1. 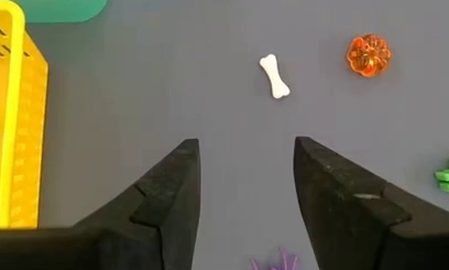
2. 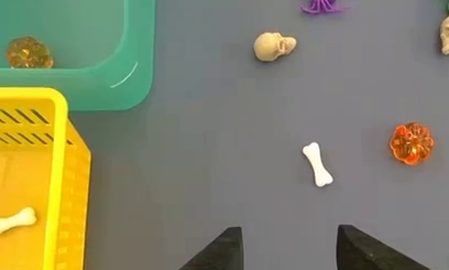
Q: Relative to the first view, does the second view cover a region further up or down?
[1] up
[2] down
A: [1]
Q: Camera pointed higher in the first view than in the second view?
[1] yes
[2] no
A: [2]
